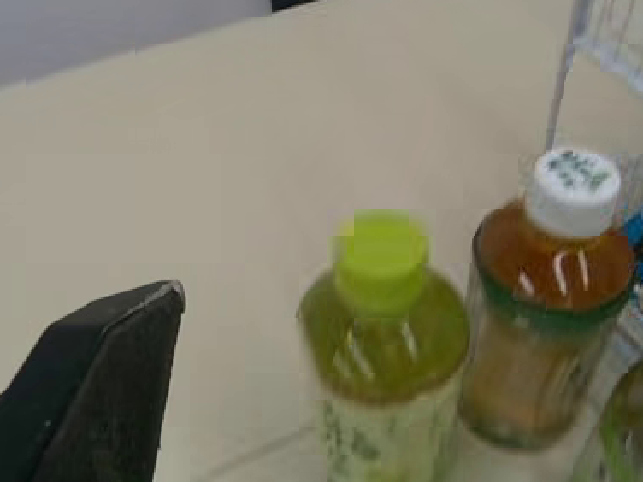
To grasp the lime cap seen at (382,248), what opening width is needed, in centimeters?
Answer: 2.7 centimeters
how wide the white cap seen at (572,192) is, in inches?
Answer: 1.1 inches
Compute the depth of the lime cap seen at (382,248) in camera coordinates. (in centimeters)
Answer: 20.5 centimeters
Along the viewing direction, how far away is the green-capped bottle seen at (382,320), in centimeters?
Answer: 21.3 centimeters
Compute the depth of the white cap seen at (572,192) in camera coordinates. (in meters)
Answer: 0.217 meters
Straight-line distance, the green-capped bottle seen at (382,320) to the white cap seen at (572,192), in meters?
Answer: 0.074 meters
